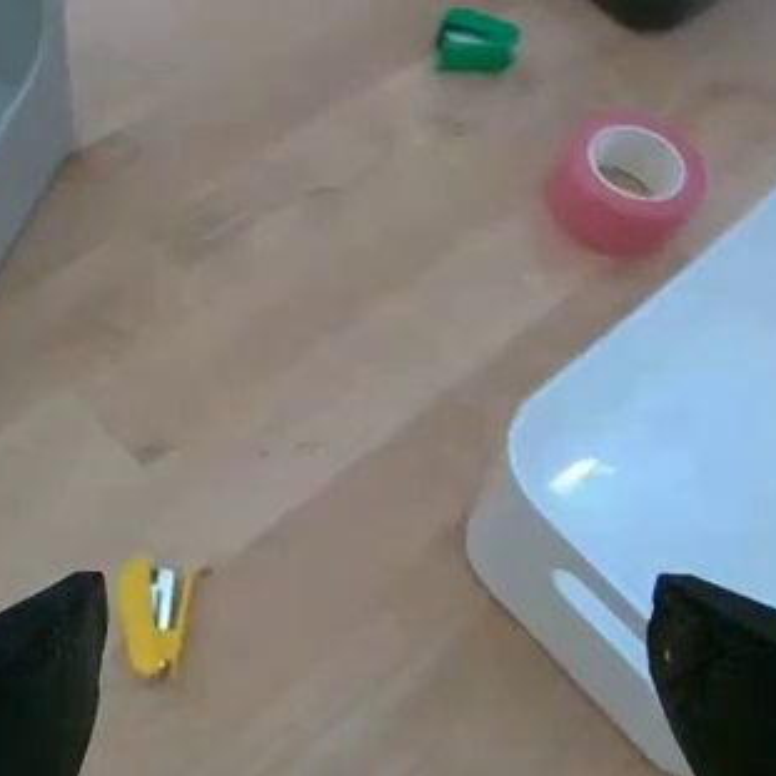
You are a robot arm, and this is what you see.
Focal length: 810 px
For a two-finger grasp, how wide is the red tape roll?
2.3 inches
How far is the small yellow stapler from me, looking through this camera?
10.5 inches
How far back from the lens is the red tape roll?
14.1 inches
